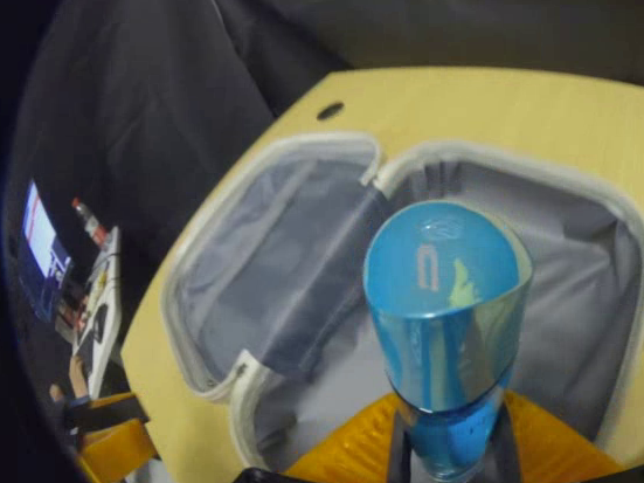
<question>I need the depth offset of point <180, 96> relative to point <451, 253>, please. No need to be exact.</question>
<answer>27 inches, approximately.</answer>
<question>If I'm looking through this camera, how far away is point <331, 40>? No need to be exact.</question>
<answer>Its depth is about 25 inches.</answer>
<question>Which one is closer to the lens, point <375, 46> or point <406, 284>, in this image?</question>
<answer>Should be point <406, 284>.</answer>
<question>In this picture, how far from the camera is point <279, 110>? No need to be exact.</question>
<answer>Close to 31 inches.</answer>
